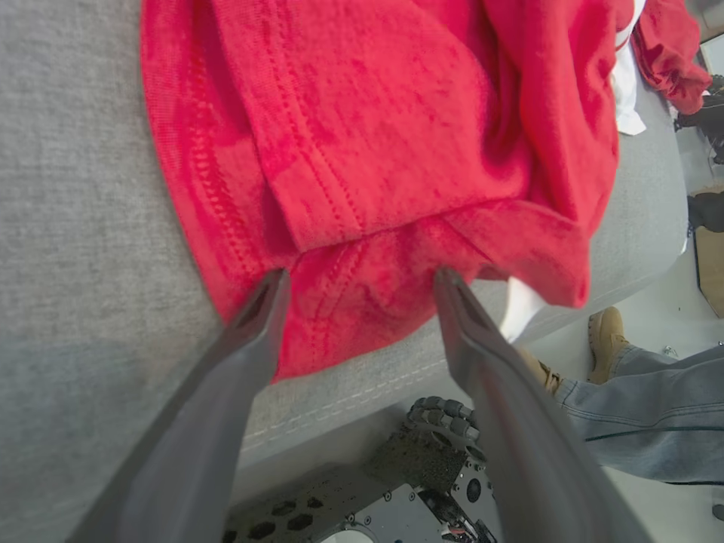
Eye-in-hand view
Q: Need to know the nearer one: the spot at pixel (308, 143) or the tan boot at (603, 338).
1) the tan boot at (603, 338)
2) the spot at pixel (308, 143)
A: 2)
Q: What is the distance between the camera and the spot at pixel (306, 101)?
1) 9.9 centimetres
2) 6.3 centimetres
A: 1)
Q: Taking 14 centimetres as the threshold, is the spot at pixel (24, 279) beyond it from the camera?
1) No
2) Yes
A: 1)
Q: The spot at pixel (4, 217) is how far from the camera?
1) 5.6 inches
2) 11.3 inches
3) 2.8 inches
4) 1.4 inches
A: 3)
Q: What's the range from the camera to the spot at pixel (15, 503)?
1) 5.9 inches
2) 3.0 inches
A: 2)
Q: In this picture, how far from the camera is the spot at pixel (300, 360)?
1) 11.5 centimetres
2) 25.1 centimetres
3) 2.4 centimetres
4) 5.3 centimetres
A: 1)
